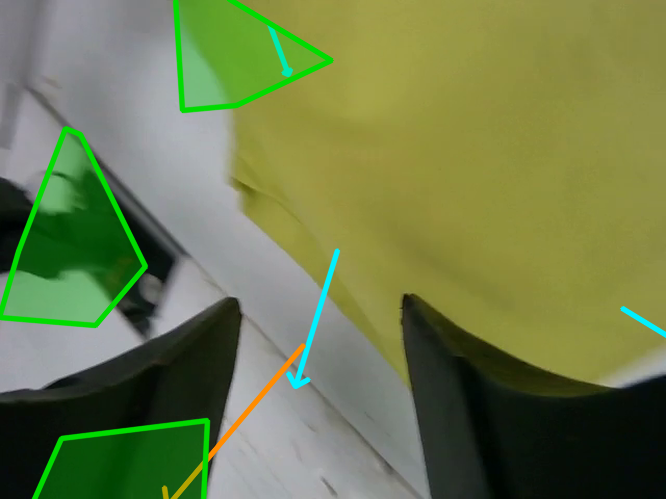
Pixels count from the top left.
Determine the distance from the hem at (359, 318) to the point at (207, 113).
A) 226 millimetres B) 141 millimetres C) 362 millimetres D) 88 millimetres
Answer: A
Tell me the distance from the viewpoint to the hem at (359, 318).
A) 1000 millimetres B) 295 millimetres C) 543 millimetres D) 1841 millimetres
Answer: B
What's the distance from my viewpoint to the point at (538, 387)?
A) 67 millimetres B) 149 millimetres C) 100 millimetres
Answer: A
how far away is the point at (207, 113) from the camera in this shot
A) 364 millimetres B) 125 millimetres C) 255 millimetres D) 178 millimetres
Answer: A
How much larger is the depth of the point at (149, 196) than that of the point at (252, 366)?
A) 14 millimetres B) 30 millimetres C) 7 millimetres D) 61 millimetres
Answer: D
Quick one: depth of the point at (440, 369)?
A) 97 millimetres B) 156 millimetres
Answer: A
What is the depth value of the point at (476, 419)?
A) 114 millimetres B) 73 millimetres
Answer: B
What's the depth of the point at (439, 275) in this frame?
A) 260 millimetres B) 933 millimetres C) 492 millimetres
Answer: A
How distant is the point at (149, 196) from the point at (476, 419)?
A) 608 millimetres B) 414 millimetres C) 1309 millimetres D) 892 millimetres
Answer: B
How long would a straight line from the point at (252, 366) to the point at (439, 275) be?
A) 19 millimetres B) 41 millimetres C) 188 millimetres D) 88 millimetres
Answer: C
